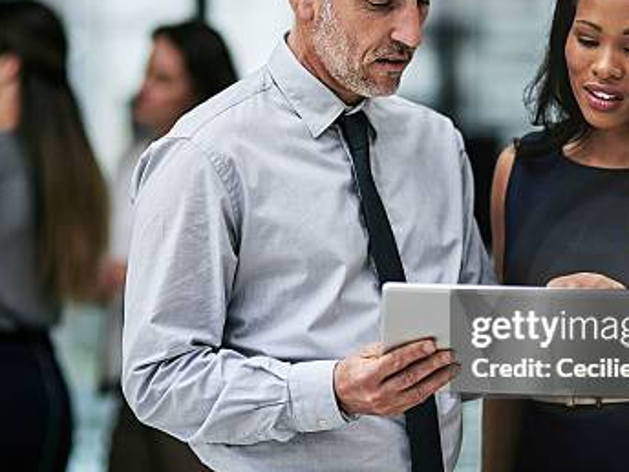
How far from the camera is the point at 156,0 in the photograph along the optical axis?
622 cm

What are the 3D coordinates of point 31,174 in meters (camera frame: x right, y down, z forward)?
(-0.57, -0.12, 3.26)

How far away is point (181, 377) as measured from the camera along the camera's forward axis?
5.96ft

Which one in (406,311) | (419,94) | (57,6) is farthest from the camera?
(57,6)

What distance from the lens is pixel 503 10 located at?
4.94 metres

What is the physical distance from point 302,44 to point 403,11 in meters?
0.17

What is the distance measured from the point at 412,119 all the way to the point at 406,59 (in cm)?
19

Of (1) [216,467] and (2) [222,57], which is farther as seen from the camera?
(2) [222,57]

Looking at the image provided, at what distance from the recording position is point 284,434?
1.82m

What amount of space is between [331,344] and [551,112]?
0.43 metres

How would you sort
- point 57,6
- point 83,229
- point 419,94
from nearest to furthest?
point 83,229, point 419,94, point 57,6

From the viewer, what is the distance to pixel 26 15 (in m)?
3.28

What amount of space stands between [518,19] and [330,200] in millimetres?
2675

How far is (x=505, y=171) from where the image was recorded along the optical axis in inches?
82.5

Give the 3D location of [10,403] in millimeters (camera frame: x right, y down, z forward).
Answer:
(-616, 338, 3254)

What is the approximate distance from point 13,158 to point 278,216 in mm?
1505

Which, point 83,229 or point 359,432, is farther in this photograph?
point 83,229

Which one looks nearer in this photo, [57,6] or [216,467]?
[216,467]

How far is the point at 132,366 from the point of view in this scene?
1.86m

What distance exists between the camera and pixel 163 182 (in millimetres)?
1844

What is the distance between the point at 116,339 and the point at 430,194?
1.79 m

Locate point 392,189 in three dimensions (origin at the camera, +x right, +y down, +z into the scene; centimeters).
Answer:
(10, -6, 196)

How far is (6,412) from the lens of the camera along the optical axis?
128 inches
